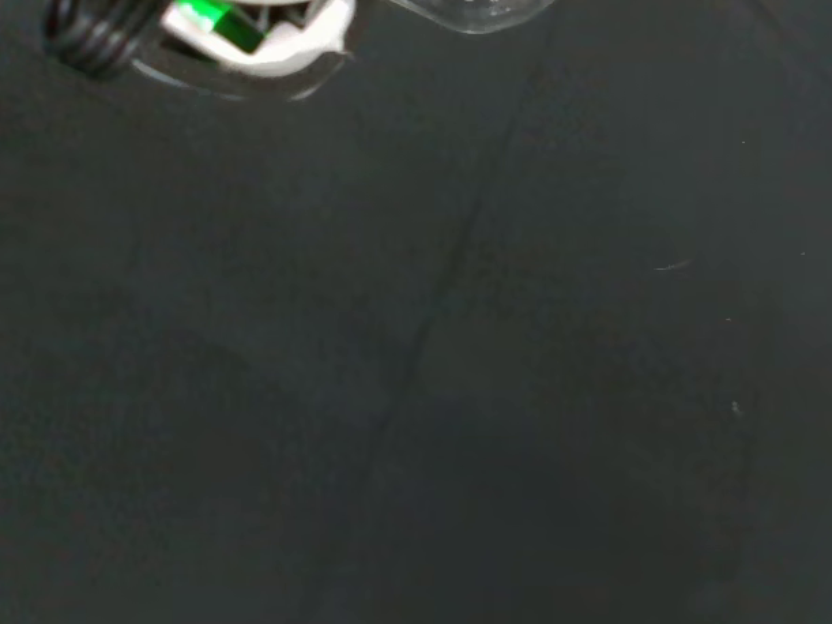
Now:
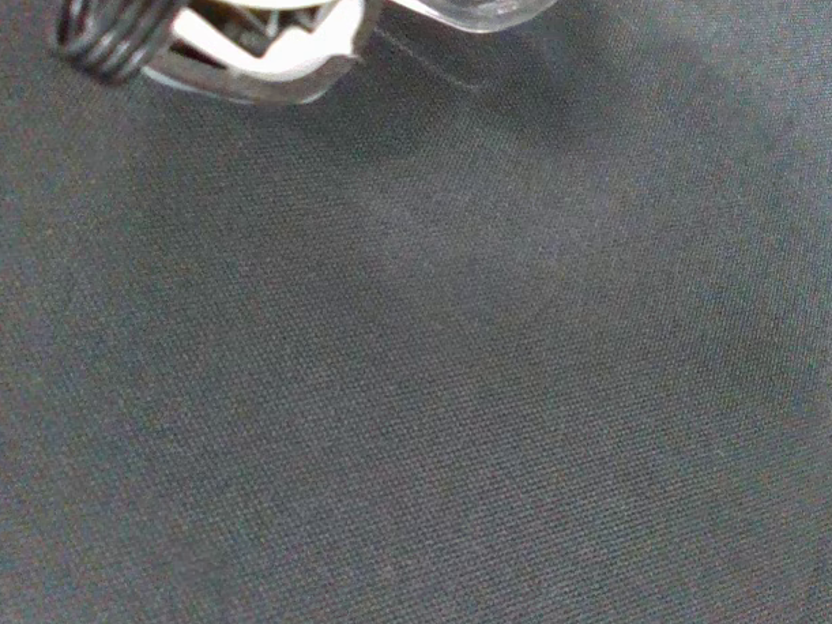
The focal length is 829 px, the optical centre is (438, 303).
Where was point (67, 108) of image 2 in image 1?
[167, 115]
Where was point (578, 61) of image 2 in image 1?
[366, 129]
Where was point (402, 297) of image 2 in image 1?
[284, 210]
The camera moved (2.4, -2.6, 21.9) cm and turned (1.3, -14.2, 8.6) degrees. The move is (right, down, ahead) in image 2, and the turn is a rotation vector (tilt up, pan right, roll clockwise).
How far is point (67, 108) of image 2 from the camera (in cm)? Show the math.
Match in image 1: (167, 115)
Lens distortion: small
Without the rotation = (167, 115) rotated by (-1.3, 14.2, -8.6) degrees = (360, 169)
Shift in x = 360 − 67 = 293 px
Pixels from centre = 360 − 438 = -78 px
Depth = (focal length × move right − pixels from centre × move ahead) ÷ shift = (829 × 2.4 − (-78) × 21.9) ÷ 293 = (1989.6 − (-1708.2)) ÷ 293 = 3697.8 ÷ 293 = 12.6 cm
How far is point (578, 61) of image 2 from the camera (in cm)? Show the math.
Match in image 1: (366, 129)
Lens distortion: small
Without the rotation = (366, 129) rotated by (-1.3, 14.2, -8.6) degrees = (548, 145)
Shift in y = 145 − 61 = 84 px
Pixels from centre = 145 − 303 = -158 px
Depth = (focal length × move down − pixels from centre × move ahead) ÷ shift = (829 × (-2.6) − (-158) × 21.9) ÷ 84 = (-2155.4 − (-3460.2)) ÷ 84 = 1304.8 ÷ 84 = 15.5 cm
